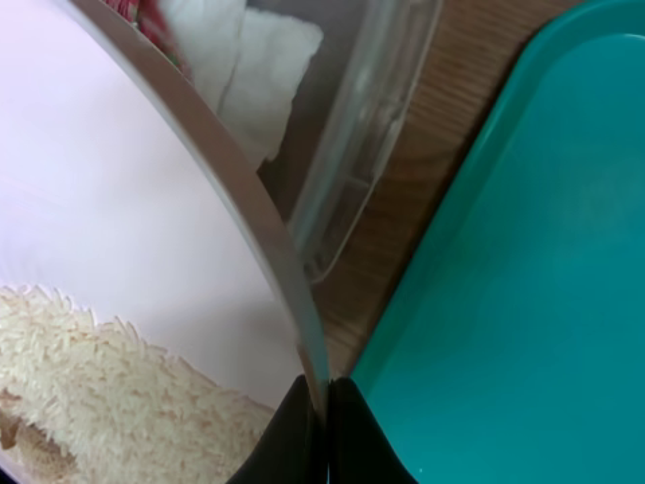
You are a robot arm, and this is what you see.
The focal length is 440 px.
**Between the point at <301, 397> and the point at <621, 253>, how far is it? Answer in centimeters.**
21.0 centimeters.

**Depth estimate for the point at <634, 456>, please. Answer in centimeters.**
23.3 centimeters.

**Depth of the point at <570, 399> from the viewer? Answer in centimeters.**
23.8 centimeters.

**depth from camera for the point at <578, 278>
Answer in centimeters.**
22.8 centimeters.

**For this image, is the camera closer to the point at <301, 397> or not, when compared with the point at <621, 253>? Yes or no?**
Yes.

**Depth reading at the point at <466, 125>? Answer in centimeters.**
23.3 centimeters.

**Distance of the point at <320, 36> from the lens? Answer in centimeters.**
23.9 centimeters.

